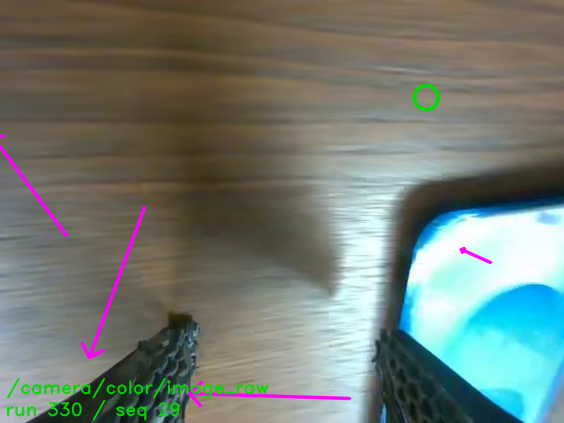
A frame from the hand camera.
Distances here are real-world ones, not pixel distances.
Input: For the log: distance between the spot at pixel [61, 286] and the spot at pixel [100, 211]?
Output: Around 2.0 centimeters.
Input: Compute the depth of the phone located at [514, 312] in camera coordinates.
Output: 11.5 centimeters or so.
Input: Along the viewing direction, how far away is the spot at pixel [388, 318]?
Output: Somewhere near 11.5 centimeters.
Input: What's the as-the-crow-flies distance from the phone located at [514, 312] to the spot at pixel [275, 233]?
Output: The distance is about 8.2 centimeters.
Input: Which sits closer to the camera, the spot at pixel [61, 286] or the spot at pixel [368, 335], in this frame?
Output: The spot at pixel [61, 286].
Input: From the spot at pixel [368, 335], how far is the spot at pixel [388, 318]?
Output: About 0.8 centimeters.
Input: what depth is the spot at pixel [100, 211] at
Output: I'd estimate 7.7 centimeters.
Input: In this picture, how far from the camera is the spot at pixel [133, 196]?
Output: Maybe 7.8 centimeters.
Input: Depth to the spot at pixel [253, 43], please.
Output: Around 7.1 centimeters.
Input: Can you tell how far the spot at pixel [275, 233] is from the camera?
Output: Roughly 9.1 centimeters from the viewpoint.
